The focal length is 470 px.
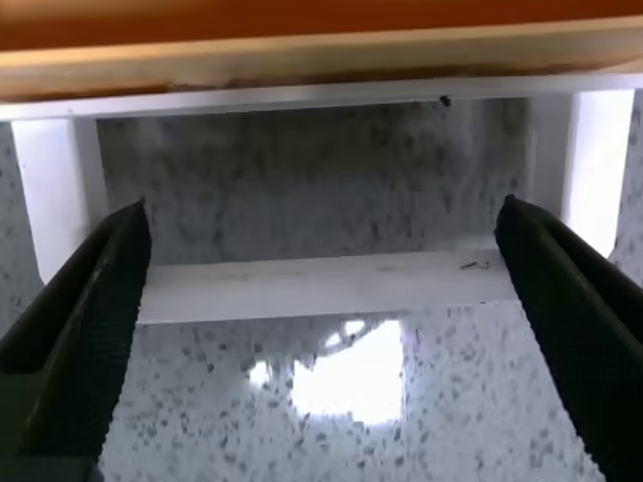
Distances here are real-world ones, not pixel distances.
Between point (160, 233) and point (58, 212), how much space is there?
42mm

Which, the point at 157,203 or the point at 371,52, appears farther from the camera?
the point at 157,203

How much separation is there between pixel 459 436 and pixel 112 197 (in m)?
0.145

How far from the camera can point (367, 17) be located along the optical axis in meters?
0.128

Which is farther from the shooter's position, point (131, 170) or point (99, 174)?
point (131, 170)

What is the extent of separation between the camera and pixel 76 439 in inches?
2.86

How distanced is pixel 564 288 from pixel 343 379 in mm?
88

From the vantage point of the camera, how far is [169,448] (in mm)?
161

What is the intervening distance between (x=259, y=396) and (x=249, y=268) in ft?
0.200

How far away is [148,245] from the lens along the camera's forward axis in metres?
0.116

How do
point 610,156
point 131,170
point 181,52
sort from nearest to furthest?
1. point 181,52
2. point 610,156
3. point 131,170

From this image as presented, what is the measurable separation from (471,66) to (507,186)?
0.243 feet

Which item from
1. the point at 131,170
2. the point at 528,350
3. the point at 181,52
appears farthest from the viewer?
the point at 528,350

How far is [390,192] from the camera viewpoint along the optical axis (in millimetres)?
153

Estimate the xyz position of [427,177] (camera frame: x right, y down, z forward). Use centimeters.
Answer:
(3.4, -2.0, 15.3)

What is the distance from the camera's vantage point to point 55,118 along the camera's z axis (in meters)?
0.099

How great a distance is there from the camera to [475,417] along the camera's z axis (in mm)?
168

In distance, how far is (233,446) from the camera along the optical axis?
0.162 m

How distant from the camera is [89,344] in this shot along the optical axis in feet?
0.260

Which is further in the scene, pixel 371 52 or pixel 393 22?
pixel 393 22

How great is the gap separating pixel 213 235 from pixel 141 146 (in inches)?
1.44

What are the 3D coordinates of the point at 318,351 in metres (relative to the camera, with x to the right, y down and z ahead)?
(-0.001, 0.038, 0.160)

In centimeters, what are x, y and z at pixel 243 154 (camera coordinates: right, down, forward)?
(-2.5, -2.7, 14.7)
